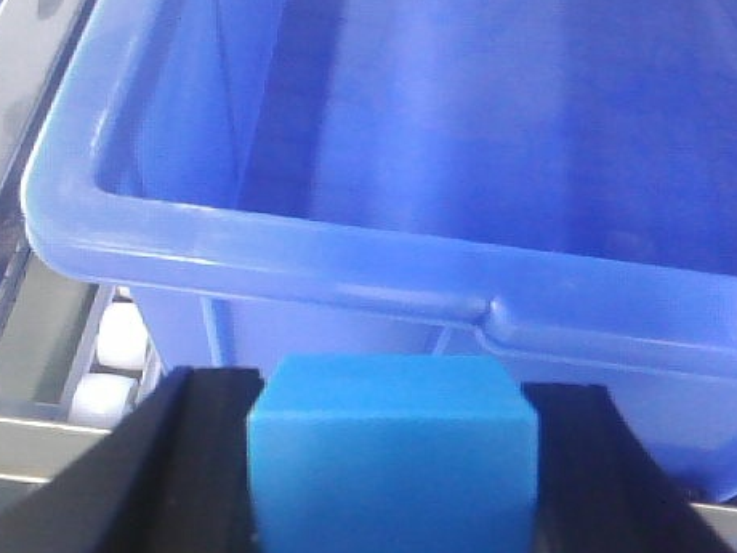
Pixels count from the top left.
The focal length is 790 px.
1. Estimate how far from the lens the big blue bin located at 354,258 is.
0.189 metres
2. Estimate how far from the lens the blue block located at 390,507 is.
0.095 metres
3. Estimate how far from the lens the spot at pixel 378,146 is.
0.415 metres
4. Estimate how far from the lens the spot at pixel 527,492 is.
0.093 metres
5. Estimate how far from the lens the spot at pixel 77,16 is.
0.429 metres
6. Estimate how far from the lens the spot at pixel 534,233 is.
0.400 metres
